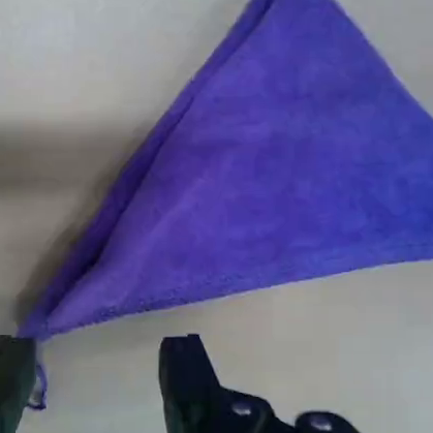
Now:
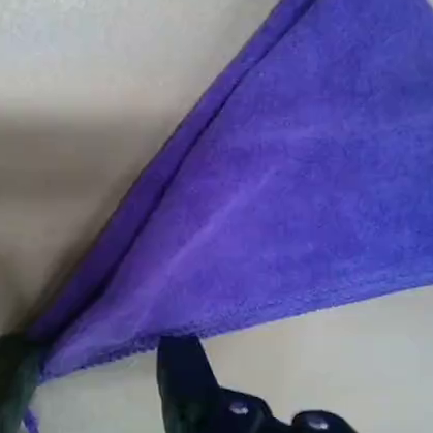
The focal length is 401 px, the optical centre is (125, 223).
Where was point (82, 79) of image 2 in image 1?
[73, 91]
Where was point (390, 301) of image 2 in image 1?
[357, 278]
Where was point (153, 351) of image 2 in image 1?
[141, 316]
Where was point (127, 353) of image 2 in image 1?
[119, 315]
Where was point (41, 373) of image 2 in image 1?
[47, 330]
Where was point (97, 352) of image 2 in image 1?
[91, 314]
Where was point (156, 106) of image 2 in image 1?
[135, 111]
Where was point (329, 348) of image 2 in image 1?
[302, 320]
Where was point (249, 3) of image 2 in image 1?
[210, 25]
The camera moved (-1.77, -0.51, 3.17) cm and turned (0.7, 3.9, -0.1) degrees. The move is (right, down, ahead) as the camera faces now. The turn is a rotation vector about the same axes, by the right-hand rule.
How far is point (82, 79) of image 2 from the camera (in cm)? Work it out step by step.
In image 1: (73, 91)
Lens distortion: small
Corrected for the turn = (73, 91) rotated by (-0.7, -3.9, 0.1) degrees = (45, 95)
Shift in x = 45 - 82 = -37 px
Pixels from centre = 45 - 125 = -80 px
Depth = (focal length · move right - pixels from centre · move ahead) / shift = (401 · (-1.77) - (-80) · 3.17) / (-37) = (-709.77 - (-253.6)) / (-37) = -456.17 / (-37) = 12.3 cm
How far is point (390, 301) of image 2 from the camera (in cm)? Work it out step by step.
In image 1: (357, 278)
Lens distortion: small
Corrected for the turn = (357, 278) rotated by (-0.7, -3.9, 0.1) degrees = (322, 281)
Shift in x = 322 - 390 = -68 px
Pixels from centre = 322 - 125 = 197 px
Depth = (focal length · move right - pixels from centre · move ahead) / shift = (401 · (-1.77) - 197 · 3.17) / (-68) = (-709.77 - 624.49) / (-68) = -1334.26 / (-68) = 19.6 cm
